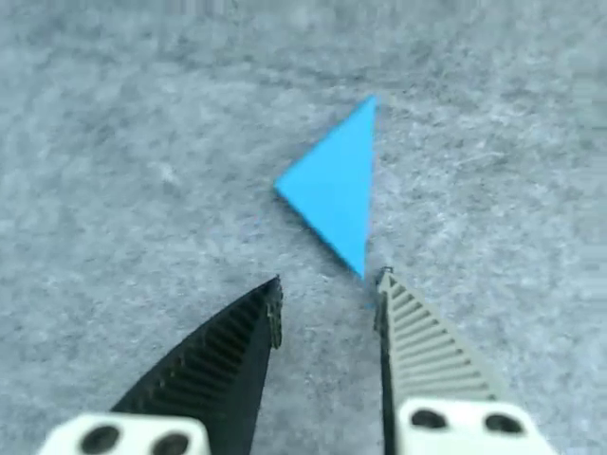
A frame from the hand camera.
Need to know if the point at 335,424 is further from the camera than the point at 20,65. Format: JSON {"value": true}
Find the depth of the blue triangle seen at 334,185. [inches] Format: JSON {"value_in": 4.4}
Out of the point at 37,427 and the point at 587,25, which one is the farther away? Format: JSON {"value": "point at 37,427"}
